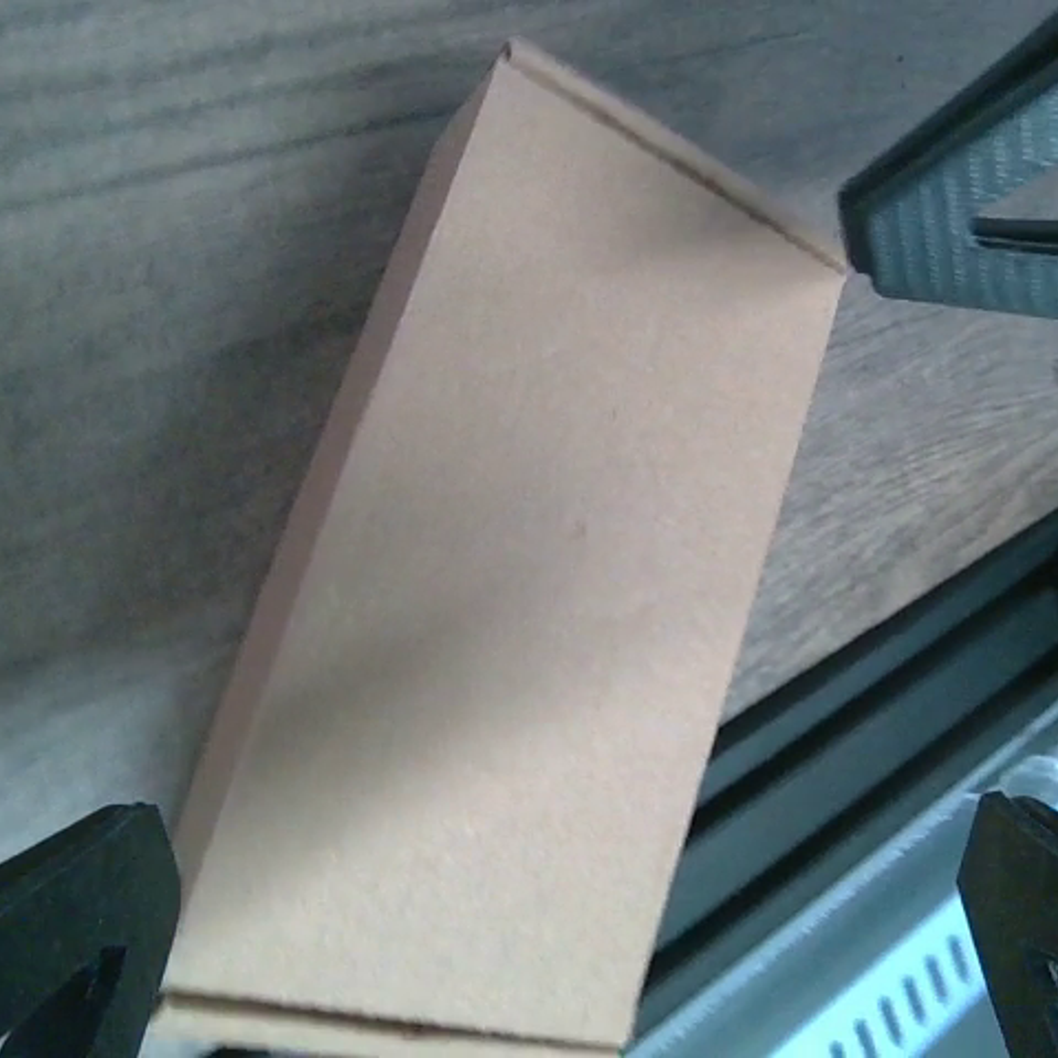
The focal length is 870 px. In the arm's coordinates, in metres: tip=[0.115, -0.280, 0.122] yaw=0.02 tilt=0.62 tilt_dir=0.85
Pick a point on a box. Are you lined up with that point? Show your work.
Box: pixel (430, 836)
Going straight down, the gripper lands at: (413, 738)
Error right in the image ≈ 0.003 m
Error up in the image ≈ -0.018 m
Image right, in the arm's axes = (cos(yaw), sin(yaw)) = (cos(0.02), sin(0.02)) = (1.000, 0.020)
Image up, in the arm's axes = (-sin(yaw), cos(yaw)) = (-0.020, 1.000)
Move = error right × image right + error up × image up = 0.003 × (1.000, 0.020) + (-0.018) × (-0.020, 1.000) = (0.003, -0.018) m
Goal = tip + move = (0.115, -0.280) + (0.003, -0.018) = (0.118, -0.298) m
Length of the move = √(0.003² + (-0.018)²) = 0.018 m
Lined up (within 0.02 m)? 0.018 < 0.02, so yes
